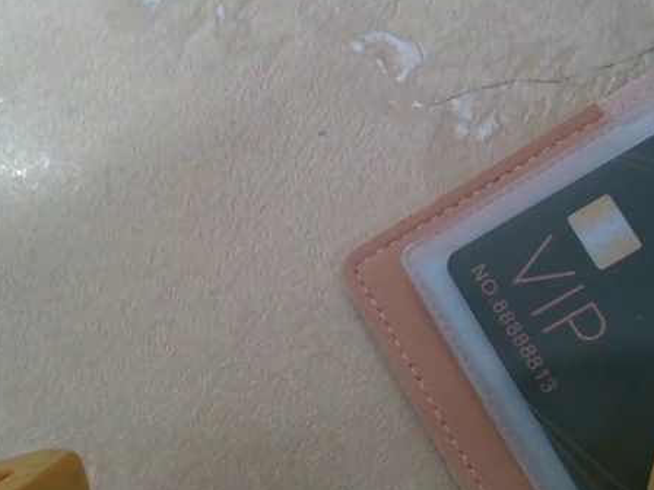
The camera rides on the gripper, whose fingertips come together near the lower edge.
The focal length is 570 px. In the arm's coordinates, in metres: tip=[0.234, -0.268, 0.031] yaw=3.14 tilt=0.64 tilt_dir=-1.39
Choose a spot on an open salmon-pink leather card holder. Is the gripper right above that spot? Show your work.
Open salmon-pink leather card holder: at (438, 395)
Spot straight below the gripper: (374, 452)
Gap right in the image ≈ 0.012 m
Gap up in the image ≈ 0.011 m
Image right, in the arm's axes = (cos(yaw), sin(yaw)) = (cos(3.14), sin(3.14)) = (-1.000, 0.002)
Image up, in the arm's axes = (-sin(yaw), cos(yaw)) = (-0.002, -1.000)
Move = gap right · image right + gap up · image up = 0.012 · (-1.000, 0.002) + 0.011 · (-0.002, -1.000) = (-0.012, -0.011) m
New position = tip + move = (0.234, -0.268) + (-0.012, -0.011) = (0.222, -0.279) m
Length of the move = √((-0.012)² + (-0.011)²) = 0.016 m
Lined up (within 0.02 m)? 0.016 < 0.02, so yes
